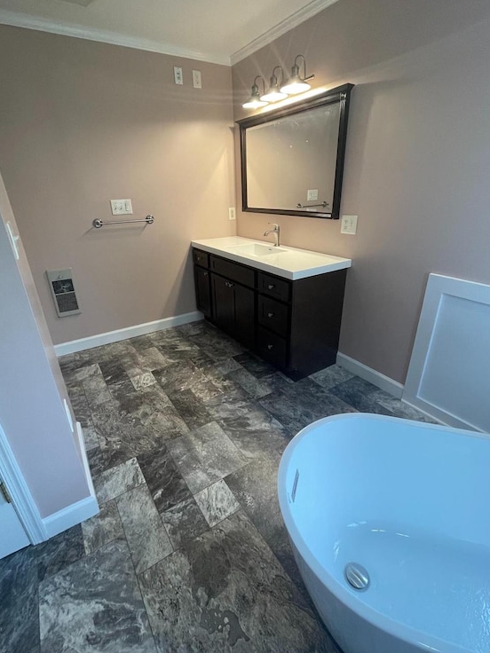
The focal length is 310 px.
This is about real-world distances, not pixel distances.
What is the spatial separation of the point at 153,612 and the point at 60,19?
3.30 meters

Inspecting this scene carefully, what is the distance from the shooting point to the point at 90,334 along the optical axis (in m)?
2.81

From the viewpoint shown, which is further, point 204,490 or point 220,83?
point 220,83

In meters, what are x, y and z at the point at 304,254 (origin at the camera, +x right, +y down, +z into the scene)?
(0.46, -0.57, 2.39)

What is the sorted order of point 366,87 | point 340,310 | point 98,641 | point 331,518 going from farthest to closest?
point 340,310 → point 366,87 → point 331,518 → point 98,641

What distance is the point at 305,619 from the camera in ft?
3.47

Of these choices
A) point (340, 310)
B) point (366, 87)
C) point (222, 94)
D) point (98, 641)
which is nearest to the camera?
point (98, 641)

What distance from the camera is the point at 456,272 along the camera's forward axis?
1.63 meters

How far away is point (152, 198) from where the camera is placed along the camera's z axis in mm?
2699

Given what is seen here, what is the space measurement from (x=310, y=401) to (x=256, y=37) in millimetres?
2770

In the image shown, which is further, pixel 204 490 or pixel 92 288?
pixel 92 288

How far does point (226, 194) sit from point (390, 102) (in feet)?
5.58

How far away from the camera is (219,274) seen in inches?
106

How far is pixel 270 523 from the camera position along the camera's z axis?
1360mm

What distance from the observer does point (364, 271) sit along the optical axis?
6.88 feet

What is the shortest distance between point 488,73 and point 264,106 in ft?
5.45

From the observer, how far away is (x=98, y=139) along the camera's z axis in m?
2.36

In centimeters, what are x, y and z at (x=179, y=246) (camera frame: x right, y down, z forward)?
(-65, -80, 298)

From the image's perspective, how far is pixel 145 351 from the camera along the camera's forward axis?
2.77 meters

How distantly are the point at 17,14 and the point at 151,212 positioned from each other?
1416 mm

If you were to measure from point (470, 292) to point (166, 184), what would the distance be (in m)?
2.45

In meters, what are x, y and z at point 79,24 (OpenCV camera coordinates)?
(-1.15, -2.09, 2.04)

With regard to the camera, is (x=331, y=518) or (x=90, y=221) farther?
(x=90, y=221)
